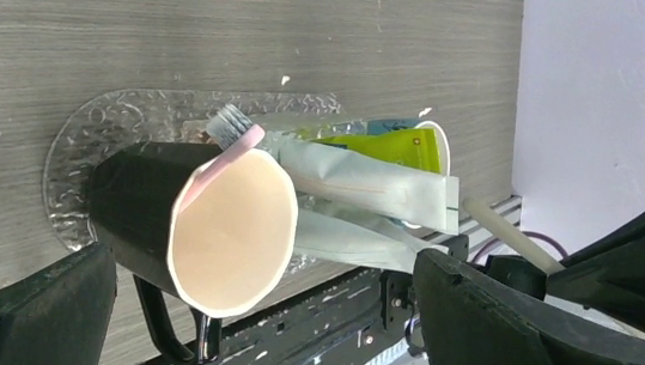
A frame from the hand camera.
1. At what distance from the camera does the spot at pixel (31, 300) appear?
Relative to the camera, the spot at pixel (31, 300) sits at a depth of 9.1 cm.
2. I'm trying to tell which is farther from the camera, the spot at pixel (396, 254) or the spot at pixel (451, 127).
Of the spot at pixel (396, 254) and the spot at pixel (451, 127), the one with the larger depth is the spot at pixel (451, 127).
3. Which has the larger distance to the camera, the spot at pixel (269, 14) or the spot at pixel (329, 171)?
When the spot at pixel (269, 14) and the spot at pixel (329, 171) are compared by camera distance, the farther is the spot at pixel (269, 14).
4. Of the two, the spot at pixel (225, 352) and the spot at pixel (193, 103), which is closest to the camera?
Of the spot at pixel (225, 352) and the spot at pixel (193, 103), the camera is closer to the spot at pixel (193, 103).
